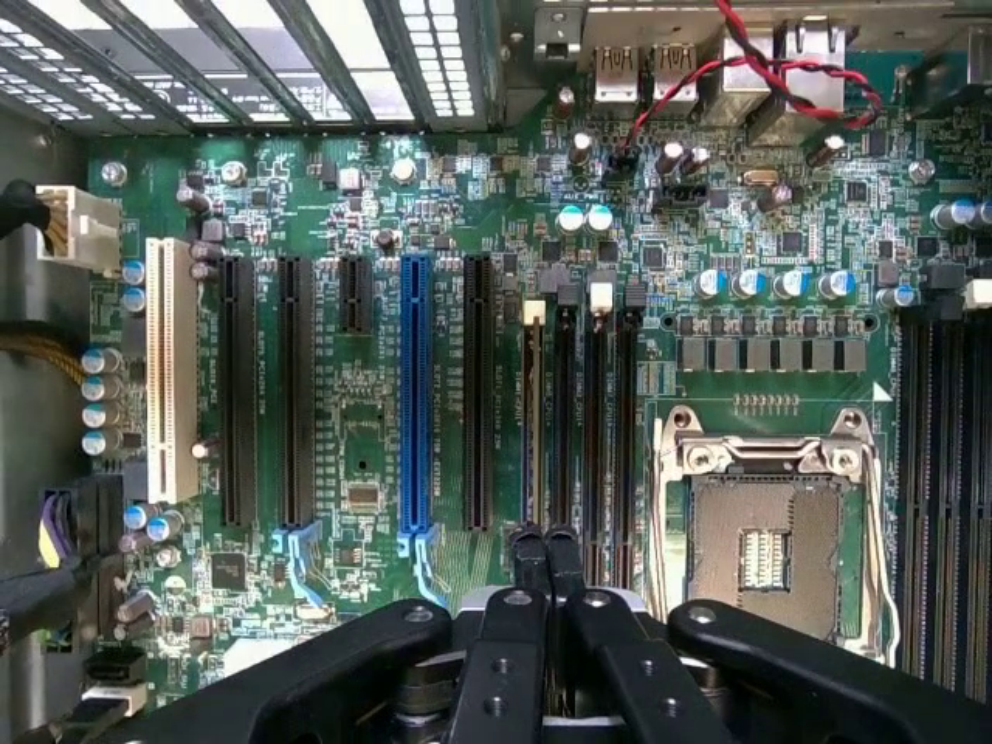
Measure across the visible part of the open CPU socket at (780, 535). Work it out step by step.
Physical size ≈ 7.6 cm
Edges: (649, 534), (881, 536)
Apparent size = √((881 − 649)² + (536 − 534)²) = 232 px
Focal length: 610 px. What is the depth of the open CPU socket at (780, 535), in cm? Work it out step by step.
Depth = focal length × physical size ÷ apparent size = 610 × 7.6 ÷ 232 = 20.0 cm
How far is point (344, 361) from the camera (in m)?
0.21
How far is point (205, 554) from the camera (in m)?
0.21
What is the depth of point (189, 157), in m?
0.21
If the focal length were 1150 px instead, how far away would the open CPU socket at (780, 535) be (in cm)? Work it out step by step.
Depth = focal length × physical size ÷ apparent size = 1150 × 7.6 ÷ 232 = 37.7 cm
